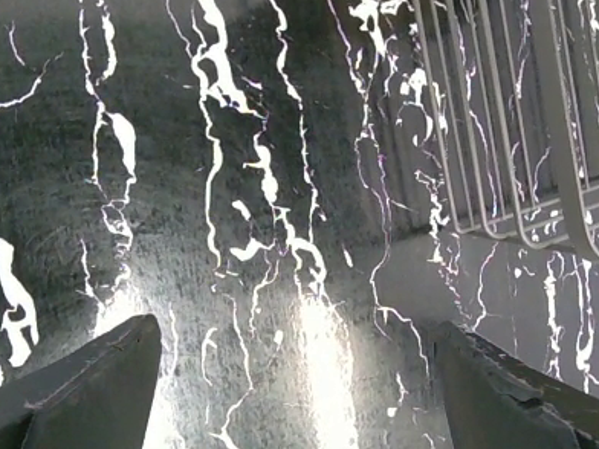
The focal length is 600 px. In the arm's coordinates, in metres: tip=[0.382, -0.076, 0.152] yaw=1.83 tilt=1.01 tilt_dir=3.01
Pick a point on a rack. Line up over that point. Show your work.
Rack: pixel (590, 110)
Where the gripper would land: (135, 311)
Gap right in the image ~ 0.337 m
Gap up in the image ~ 0.148 m
Image right, in the arm's axes = (cos(yaw), sin(yaw)) = (cos(1.83), sin(1.83)) = (-0.256, 0.967)
Image up, in the arm's axes = (-sin(yaw), cos(yaw)) = (-0.967, -0.256)
Move = gap right * image right + gap up * image up = 0.337 * (-0.256, 0.967) + 0.148 * (-0.967, -0.256) = (-0.229, 0.288) m
Goal = tip + move = (0.382, -0.076) + (-0.229, 0.288) = (0.153, 0.212) m
Length of the move = sqrt((-0.229)**2 + 0.288**2) = 0.368 m
Lined up before moving (within 0.02 m)? 0.368 >= 0.02, so no
